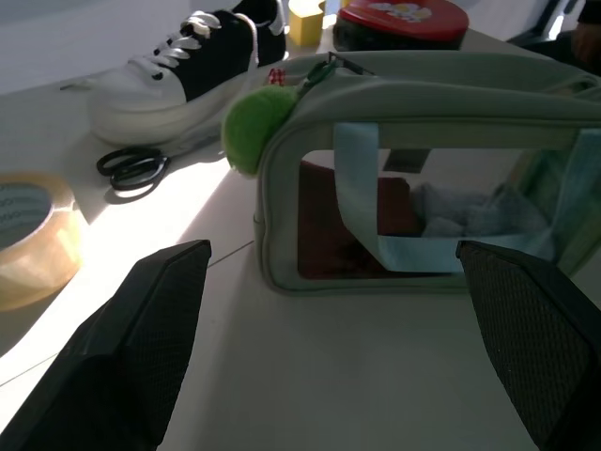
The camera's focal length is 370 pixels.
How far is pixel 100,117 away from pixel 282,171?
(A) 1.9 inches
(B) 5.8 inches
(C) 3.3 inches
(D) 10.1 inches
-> D
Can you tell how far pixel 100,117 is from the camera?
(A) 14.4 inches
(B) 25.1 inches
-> A
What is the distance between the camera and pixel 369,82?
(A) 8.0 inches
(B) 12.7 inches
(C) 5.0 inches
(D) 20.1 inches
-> A
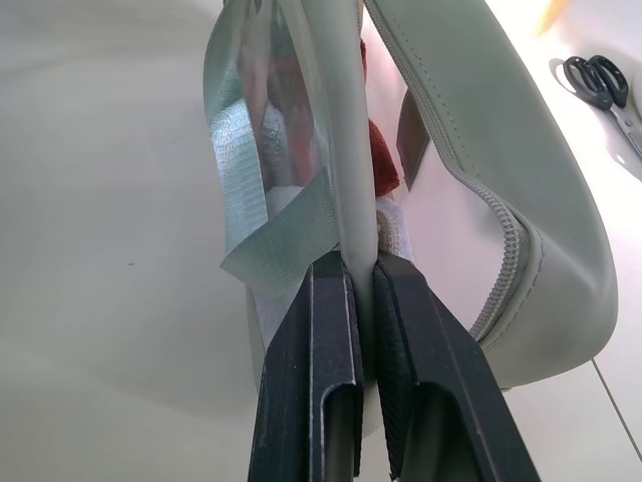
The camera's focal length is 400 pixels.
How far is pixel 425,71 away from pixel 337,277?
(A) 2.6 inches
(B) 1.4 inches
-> A
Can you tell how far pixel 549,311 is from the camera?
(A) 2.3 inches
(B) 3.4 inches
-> B
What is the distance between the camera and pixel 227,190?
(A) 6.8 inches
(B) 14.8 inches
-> A
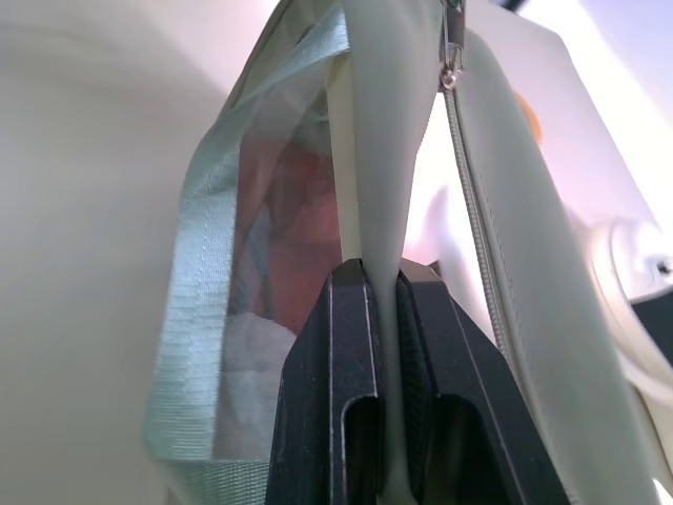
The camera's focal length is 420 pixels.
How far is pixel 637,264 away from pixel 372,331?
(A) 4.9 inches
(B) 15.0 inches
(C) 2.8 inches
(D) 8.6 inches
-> B
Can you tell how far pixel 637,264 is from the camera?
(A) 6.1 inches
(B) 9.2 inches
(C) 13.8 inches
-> C
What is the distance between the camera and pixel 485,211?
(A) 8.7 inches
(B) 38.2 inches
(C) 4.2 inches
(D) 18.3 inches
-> C
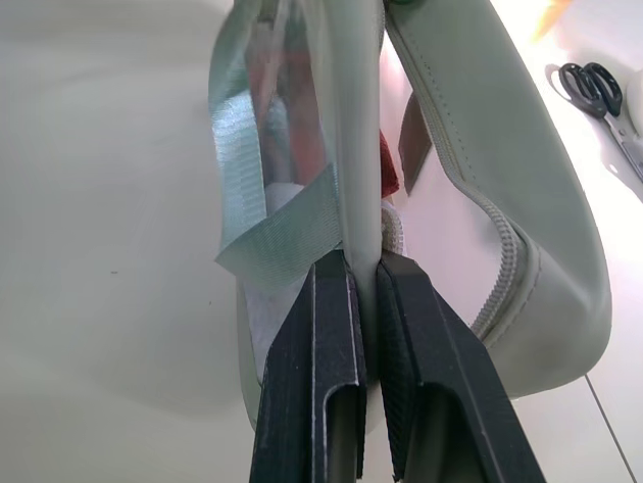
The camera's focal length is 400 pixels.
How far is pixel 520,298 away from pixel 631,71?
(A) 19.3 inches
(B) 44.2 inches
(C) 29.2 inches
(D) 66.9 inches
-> A
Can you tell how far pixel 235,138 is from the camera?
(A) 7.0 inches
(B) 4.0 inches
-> A
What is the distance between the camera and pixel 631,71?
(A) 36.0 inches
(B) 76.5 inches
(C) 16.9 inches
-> C
